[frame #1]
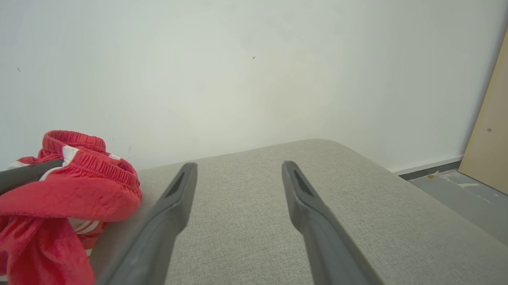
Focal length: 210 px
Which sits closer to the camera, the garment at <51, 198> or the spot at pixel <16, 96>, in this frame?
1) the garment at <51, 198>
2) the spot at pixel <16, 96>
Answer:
1) the garment at <51, 198>
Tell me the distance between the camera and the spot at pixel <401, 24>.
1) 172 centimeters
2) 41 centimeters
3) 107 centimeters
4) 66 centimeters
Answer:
4) 66 centimeters
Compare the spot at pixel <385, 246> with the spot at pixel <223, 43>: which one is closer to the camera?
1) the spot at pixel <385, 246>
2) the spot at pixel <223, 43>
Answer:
1) the spot at pixel <385, 246>
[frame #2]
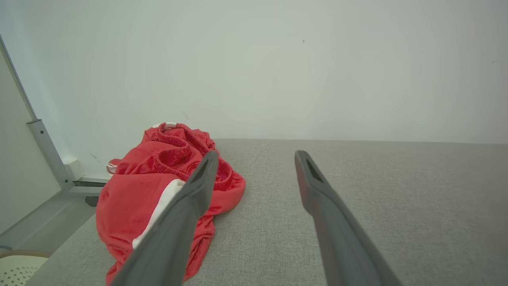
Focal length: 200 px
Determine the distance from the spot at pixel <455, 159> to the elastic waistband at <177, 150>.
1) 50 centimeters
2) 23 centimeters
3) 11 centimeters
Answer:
1) 50 centimeters
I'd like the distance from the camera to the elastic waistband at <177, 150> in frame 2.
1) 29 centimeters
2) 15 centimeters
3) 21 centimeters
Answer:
1) 29 centimeters
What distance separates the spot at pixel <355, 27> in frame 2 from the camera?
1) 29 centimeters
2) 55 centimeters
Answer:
2) 55 centimeters
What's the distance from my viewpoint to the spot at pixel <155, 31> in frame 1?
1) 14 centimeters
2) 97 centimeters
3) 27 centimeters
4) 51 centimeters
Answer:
4) 51 centimeters
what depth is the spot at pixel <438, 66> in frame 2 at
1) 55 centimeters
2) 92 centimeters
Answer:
1) 55 centimeters
